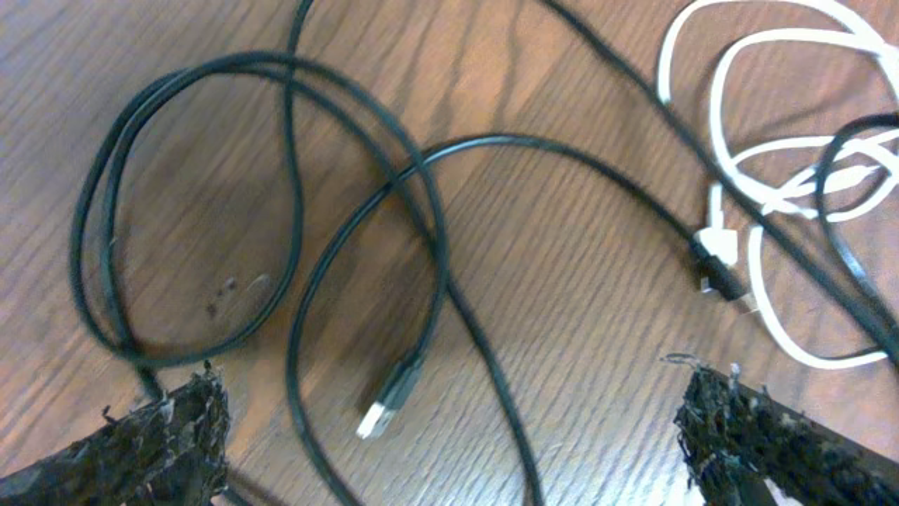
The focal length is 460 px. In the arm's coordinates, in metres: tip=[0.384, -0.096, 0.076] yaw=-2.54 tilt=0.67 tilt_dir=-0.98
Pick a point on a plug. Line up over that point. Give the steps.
Plug: at (398, 387)
Spot straight below the gripper: (444, 393)
Error right in the image ≈ -0.016 m
Error up in the image ≈ 0.003 m
Image right, in the arm's axes = (cos(yaw), sin(yaw)) = (cos(-2.54), sin(-2.54)) = (-0.824, -0.566)
Image up, in the arm's axes = (-sin(yaw), cos(yaw)) = (0.566, -0.824)
Move = error right · image right + error up · image up = -0.016 · (-0.824, -0.566) + 0.003 · (0.566, -0.824) = (0.015, 0.007) m
Goal = tip + move = (0.384, -0.096) + (0.015, 0.007) = (0.399, -0.089) m
Distance to move = √(0.015² + 0.007²) = 0.017 m
Lined up already (within 0.02 m)? 0.017 < 0.02, so yes
